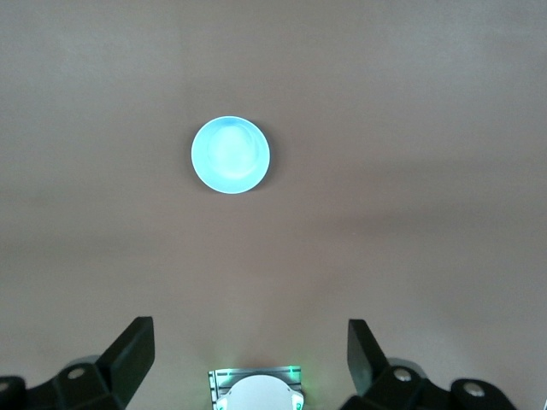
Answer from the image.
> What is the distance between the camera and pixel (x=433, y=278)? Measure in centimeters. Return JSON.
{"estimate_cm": 63.8}
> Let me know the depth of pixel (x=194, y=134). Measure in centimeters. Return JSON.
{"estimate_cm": 54.0}
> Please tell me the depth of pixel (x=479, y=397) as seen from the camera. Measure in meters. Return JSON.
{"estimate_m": 0.092}
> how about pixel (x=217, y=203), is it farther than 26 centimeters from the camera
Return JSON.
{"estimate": true}
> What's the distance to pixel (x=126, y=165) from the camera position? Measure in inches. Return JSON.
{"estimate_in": 21.7}
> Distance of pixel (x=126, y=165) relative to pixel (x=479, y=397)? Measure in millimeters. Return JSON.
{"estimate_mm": 566}
